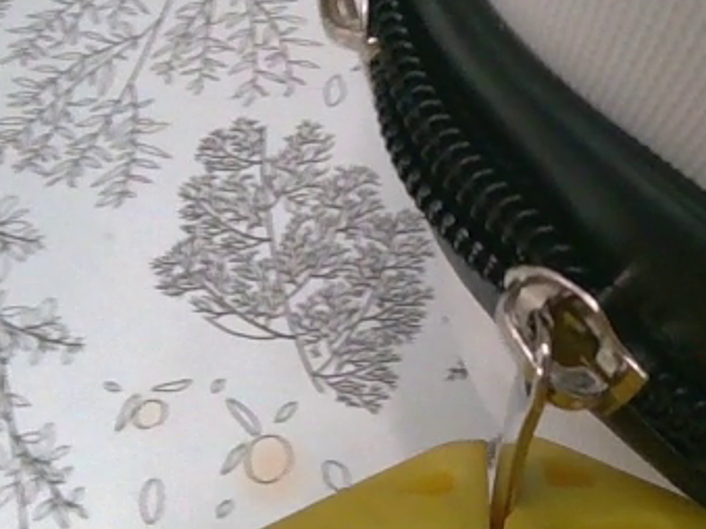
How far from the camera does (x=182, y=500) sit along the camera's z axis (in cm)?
16.7

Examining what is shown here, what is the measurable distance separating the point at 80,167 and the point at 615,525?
158 millimetres

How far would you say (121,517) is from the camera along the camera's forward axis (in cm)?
16.7

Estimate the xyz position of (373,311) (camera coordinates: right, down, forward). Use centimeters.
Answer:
(0.5, 1.0, 17.9)

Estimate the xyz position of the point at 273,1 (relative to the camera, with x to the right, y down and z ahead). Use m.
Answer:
(-0.021, -0.069, 0.213)

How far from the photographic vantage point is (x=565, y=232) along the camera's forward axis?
0.245 ft

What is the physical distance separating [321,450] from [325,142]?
7.1 centimetres

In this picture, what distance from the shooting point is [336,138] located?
19.6 cm

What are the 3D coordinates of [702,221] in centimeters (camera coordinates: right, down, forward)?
(2.8, -0.3, 6.3)

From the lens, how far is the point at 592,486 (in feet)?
0.255

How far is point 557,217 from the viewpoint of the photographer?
7.5cm

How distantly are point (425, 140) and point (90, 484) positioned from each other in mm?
116

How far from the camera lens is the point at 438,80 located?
84mm

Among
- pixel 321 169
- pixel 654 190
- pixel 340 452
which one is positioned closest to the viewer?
pixel 654 190

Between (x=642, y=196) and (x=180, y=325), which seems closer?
(x=642, y=196)

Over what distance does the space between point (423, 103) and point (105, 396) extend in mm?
115

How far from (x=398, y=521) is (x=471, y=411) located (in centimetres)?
9.7

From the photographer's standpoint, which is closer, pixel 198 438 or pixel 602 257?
pixel 602 257

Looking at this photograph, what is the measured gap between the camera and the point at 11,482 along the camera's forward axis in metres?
0.171

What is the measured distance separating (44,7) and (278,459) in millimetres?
131

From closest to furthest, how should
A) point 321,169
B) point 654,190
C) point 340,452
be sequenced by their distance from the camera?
point 654,190 → point 340,452 → point 321,169

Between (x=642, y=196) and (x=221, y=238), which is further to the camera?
(x=221, y=238)

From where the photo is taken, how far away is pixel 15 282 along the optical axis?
0.186 metres
